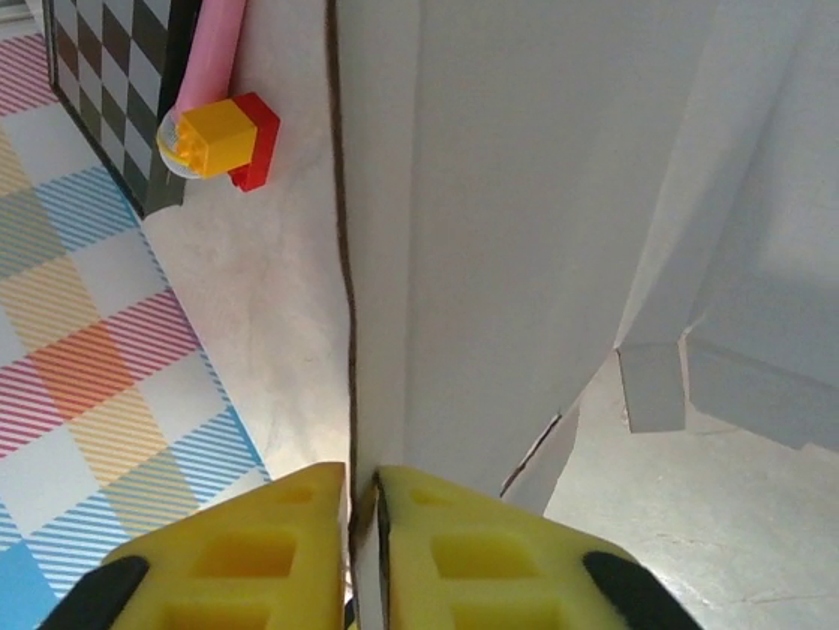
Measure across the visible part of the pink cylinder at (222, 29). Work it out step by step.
Real size ≈ 2.6 cm
Opposite edges: (197, 23), (239, 34)
Size in pixels = √((239 - 197)² + (34 - 23)²) = 43 px
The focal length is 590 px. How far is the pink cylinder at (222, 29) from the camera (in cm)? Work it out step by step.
Depth = focal length · real size / size in pixels = 590 · 2.6 / 43 = 35.7 cm
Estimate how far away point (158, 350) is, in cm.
73.5
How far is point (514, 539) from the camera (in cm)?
6.9
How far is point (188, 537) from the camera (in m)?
0.068
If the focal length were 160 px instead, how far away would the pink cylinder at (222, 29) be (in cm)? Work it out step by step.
Depth = focal length · real size / size in pixels = 160 · 2.6 / 43 = 9.7 cm
